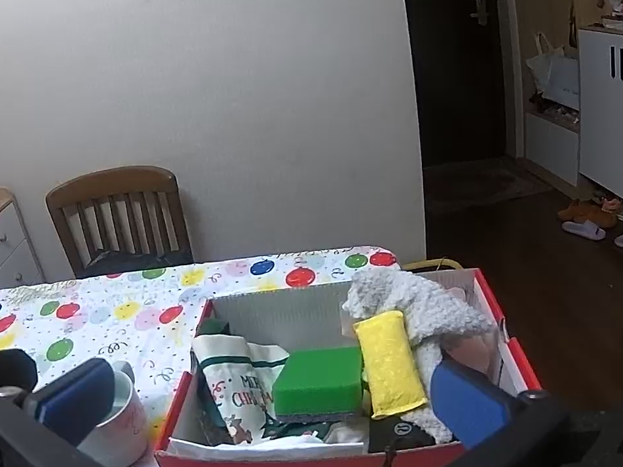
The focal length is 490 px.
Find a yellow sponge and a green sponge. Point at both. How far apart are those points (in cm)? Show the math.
Yellow sponge: at (391, 361), depth ≈ 37.4 cm
Green sponge: at (319, 380), depth ≈ 37.7 cm
Gap across the image ≈ 5.9 cm
Depth gap = 37.7 - 37.4 = 0.3 cm
Straight-line distance = sqrt(gap across the image^2 + depth gap^2) = sqrt(5.9^2 + 0.3^2) = 5.9 cm
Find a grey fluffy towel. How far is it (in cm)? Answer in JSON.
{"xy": [430, 308], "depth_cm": 39.2}
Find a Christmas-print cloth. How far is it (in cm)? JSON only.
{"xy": [244, 387], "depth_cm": 40.9}
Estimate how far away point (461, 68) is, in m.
2.83
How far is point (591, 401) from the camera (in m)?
1.23
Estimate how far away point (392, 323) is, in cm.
39.7
